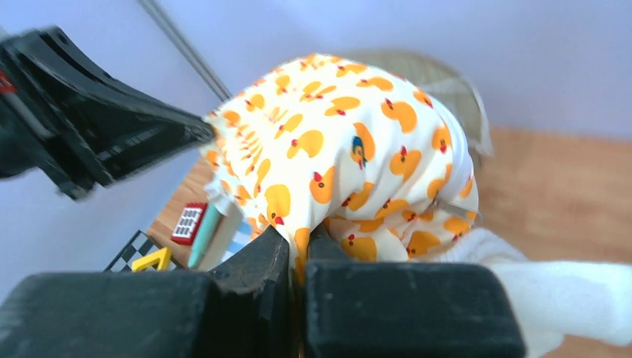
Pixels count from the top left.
Q1. What's the camera depth reading for the surface at x=360, y=203? Tell me briefly.
A1. That's 12.8 centimetres.

Q2. delta depth the surface at x=484, y=22 vs the surface at x=277, y=148? Tell me briefly.
A2. About 32.7 centimetres further away.

Q3. Are the camera and the surface at x=214, y=264 separated by more than 40 centimetres? True or false?
A3. True.

Q4. Say the depth of the surface at x=173, y=35. Tell me briefly.
A4. It's roughly 83.5 centimetres from the lens.

Q5. How far is the surface at x=22, y=22 from where the picture was taken? Tell me briefly.
A5. Approximately 61.8 centimetres.

Q6. How far is the surface at x=384, y=27 from me, looking through this camera? Tell me briefly.
A6. It's roughly 54.0 centimetres from the lens.

